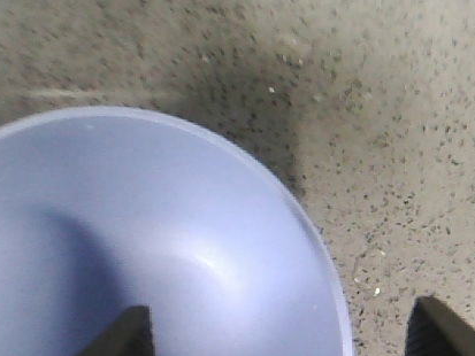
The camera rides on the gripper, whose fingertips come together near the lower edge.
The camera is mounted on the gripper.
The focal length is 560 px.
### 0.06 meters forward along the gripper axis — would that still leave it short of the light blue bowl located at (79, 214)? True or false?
True.

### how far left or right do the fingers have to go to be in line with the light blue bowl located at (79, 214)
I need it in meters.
Left 0.077 meters.

